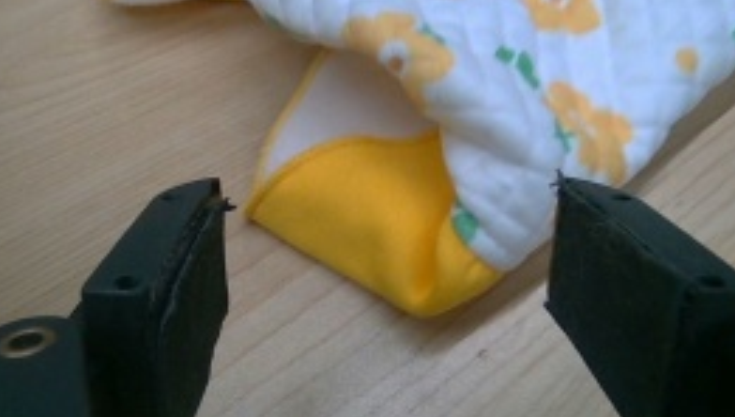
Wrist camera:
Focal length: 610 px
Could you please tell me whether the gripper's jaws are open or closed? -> Open
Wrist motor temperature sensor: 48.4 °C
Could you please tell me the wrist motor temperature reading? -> 48.4 °C
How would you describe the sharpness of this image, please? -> The image is somewhat soft and lacks fine detail.
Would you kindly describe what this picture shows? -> A white quilted fabric item with a floral print and a plain yellow part lies on a pale wooden surface between two dark gripper jaws.
Is the point at (370, 212) farther from the camera than point (646, 364)? Answer yes or no. -> Yes
Guess how far point (404, 18) is from the lens. (Unit: millimetres) -> Roughly 150 mm from the viewpoint.
